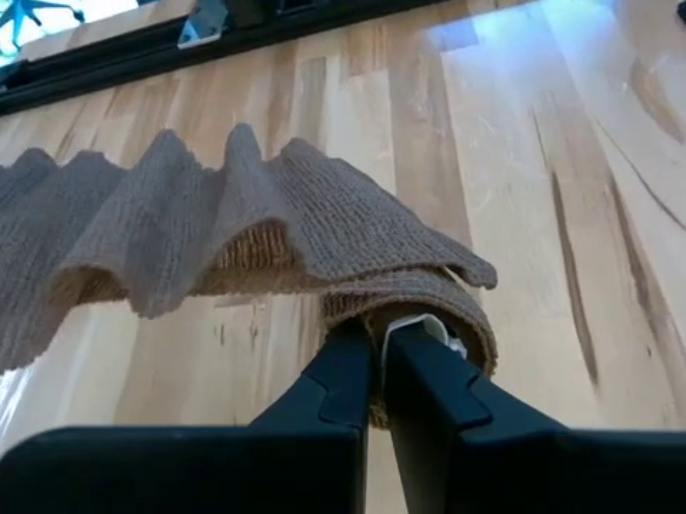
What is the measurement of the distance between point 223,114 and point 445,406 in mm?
413

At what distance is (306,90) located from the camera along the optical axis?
413mm

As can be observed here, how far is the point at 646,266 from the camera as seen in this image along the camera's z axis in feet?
0.817

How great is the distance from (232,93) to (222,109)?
0.075ft

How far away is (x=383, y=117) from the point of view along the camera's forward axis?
367mm

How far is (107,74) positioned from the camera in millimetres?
507

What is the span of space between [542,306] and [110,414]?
0.263 meters

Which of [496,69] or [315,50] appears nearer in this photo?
[496,69]

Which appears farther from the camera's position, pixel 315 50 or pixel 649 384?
pixel 315 50

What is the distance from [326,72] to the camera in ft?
1.384

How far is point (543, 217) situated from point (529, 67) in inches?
5.63

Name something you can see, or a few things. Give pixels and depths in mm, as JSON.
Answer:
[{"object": "bandage", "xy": [435, 321], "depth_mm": 100}]

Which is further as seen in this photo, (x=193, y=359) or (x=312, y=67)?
(x=312, y=67)

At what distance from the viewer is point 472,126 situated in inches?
13.29

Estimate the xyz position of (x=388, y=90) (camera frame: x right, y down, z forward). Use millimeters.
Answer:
(36, -137, 384)

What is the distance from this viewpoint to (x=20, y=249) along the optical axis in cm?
11.5

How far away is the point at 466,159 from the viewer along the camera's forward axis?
0.322 meters

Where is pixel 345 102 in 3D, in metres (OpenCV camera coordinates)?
(0.001, -0.130, 0.390)
